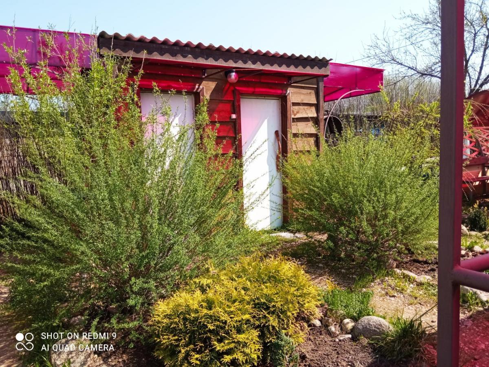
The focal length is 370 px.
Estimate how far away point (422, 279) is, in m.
3.84
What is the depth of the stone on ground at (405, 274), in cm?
396.5
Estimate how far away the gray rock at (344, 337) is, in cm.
265.0
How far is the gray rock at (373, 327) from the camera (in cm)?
262.1
